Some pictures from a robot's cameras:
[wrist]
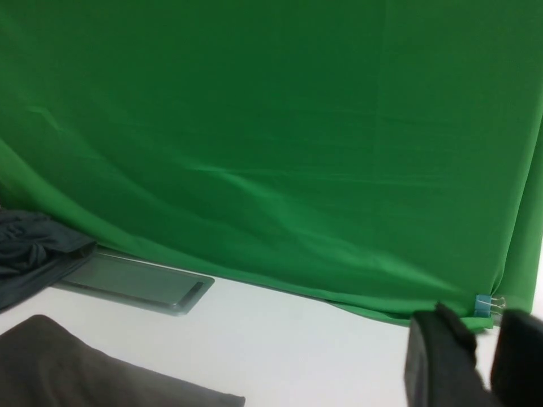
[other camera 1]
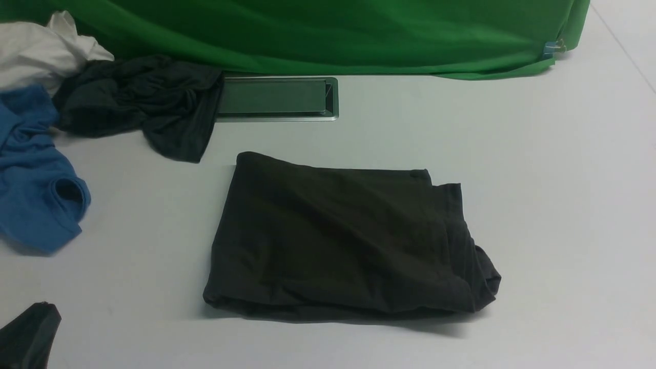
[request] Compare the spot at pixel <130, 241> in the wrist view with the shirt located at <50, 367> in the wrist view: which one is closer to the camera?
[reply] shirt located at <50, 367> in the wrist view
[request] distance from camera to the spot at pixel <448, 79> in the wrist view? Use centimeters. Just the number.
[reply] 58.8
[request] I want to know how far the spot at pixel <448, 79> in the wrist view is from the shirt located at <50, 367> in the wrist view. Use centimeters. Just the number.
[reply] 51.8
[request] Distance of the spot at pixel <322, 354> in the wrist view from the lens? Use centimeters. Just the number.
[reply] 61.3
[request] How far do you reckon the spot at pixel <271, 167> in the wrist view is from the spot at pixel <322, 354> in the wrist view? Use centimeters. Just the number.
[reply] 24.9
